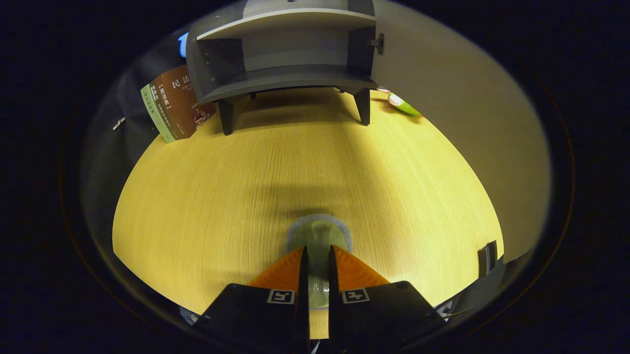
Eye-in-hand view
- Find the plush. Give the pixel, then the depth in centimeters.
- The camera can't see the plush from here.
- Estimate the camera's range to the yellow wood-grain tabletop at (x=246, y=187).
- ~23.6 centimetres
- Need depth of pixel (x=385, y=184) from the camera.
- ~24.1 centimetres
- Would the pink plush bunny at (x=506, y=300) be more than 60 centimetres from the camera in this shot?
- I can't see the pink plush bunny here.
